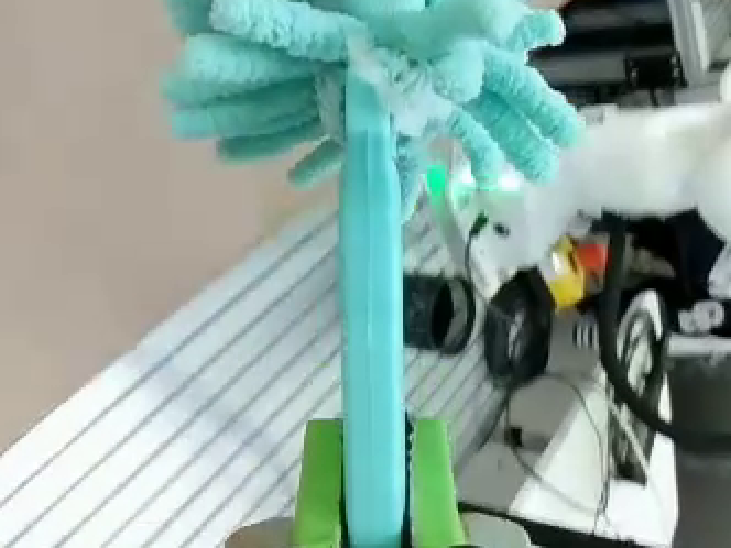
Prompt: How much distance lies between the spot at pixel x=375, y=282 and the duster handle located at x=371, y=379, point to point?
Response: approx. 1.5 centimeters

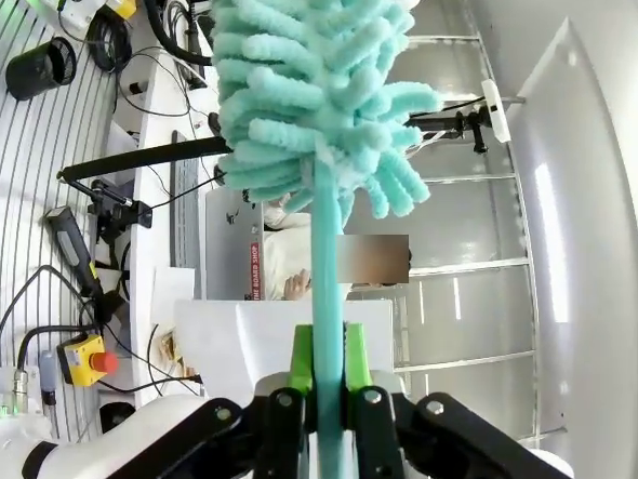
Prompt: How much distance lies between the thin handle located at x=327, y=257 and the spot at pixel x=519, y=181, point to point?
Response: approx. 269.4 centimeters

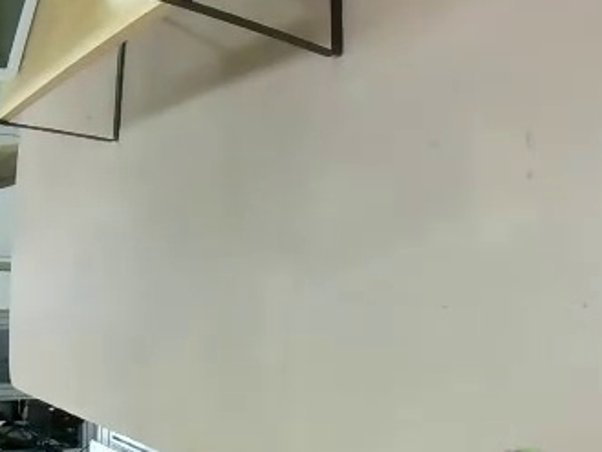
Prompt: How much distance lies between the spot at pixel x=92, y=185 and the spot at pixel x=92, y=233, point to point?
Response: approx. 7.1 centimeters

